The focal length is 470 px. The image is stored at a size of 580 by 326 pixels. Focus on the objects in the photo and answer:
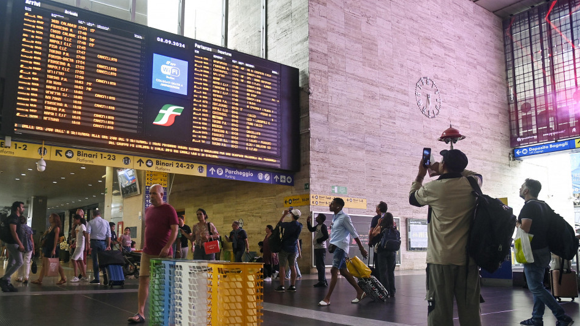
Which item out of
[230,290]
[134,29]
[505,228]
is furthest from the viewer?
[134,29]

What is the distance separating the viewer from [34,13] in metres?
10.4

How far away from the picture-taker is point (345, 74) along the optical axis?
16.0m

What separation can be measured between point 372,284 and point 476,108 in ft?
51.3

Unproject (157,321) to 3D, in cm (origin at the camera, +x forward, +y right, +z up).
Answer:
(457, -130, -155)

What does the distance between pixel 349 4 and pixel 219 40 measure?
475 centimetres

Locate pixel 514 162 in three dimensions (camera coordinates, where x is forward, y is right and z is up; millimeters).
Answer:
(21929, 10560, 44)

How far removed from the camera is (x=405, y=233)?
1682 cm

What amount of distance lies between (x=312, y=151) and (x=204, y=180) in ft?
19.7

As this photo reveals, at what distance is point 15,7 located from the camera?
1015 cm

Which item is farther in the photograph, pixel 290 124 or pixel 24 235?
pixel 290 124

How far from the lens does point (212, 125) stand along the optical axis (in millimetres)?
12678

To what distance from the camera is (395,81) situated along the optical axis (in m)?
17.5

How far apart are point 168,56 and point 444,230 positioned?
34.1 ft

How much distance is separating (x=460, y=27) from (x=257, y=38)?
9566mm

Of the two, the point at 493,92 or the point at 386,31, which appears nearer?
the point at 386,31

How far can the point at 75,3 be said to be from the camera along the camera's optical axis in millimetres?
12438

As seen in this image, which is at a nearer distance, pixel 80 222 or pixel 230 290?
pixel 230 290

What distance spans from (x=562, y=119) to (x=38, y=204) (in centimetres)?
3215

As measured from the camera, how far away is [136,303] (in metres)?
7.13

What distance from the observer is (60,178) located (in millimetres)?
23102

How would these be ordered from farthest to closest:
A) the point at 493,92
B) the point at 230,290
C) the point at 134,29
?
1. the point at 493,92
2. the point at 134,29
3. the point at 230,290

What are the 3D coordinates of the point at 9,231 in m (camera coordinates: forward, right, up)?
(8.66, -5.21, -1.28)
